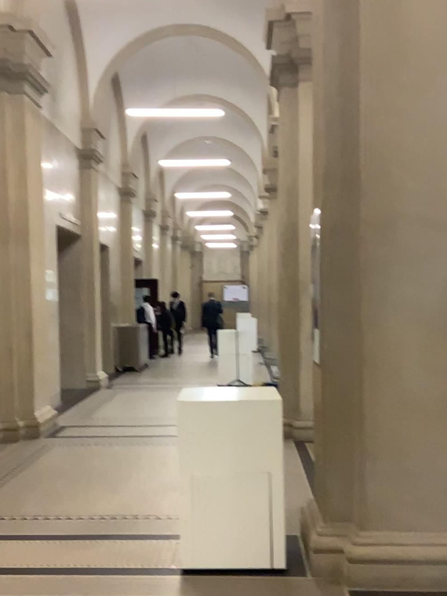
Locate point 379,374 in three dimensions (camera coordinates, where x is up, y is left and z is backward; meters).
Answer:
(-0.42, -0.85, -3.97)

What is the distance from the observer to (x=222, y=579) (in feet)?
12.8

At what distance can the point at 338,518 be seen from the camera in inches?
159

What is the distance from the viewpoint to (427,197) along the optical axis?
3.97m

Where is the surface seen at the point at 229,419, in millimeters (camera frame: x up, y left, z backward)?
(-684, -33, -4044)

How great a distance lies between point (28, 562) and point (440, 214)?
9.99 feet

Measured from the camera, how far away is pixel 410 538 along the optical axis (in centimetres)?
393

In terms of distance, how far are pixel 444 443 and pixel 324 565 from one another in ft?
3.11

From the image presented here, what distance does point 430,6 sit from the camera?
156 inches

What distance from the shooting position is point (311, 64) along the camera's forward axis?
4.22m

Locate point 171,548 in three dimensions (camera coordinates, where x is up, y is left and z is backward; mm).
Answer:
(-1520, 315, -4308)

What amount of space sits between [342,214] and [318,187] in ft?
0.90

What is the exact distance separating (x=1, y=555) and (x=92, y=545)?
55 centimetres

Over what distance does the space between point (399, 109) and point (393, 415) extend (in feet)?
5.43

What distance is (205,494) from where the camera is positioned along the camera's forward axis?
4.06 meters

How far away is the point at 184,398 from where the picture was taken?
419cm

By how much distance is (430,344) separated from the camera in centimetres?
397
